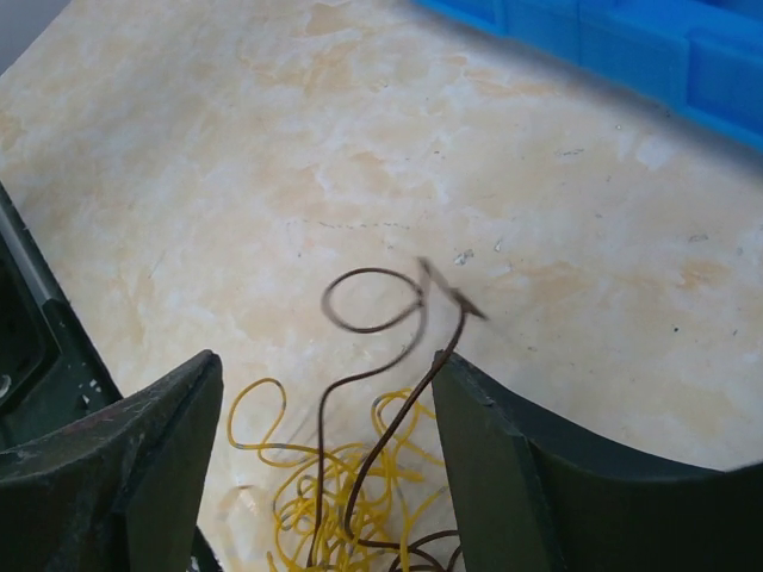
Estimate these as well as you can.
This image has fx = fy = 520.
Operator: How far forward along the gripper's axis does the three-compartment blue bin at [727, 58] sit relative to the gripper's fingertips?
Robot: 7.3 centimeters
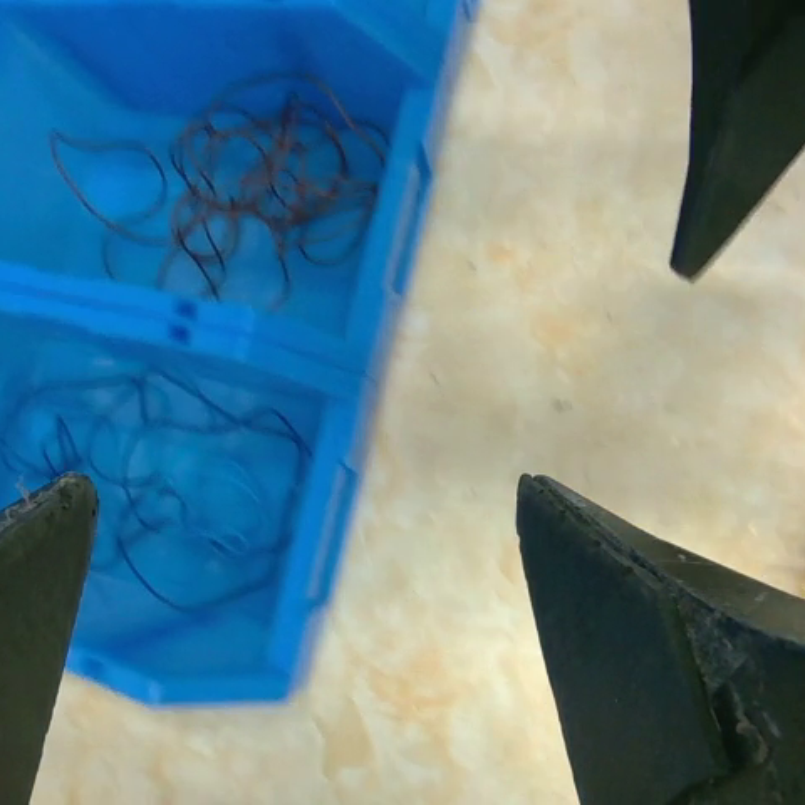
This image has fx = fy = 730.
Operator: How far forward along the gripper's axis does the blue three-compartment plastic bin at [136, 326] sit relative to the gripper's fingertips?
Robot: 14.1 centimeters
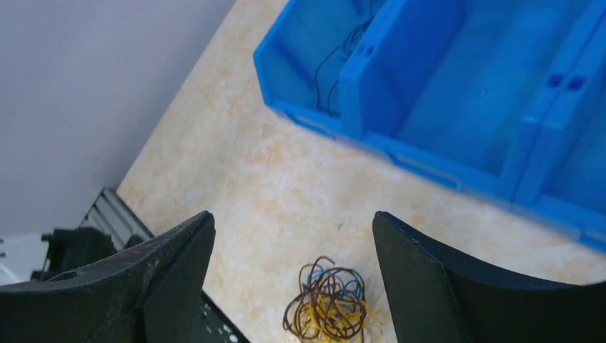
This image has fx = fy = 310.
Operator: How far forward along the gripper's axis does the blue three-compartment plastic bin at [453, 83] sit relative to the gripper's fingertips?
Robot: 21.6 centimeters
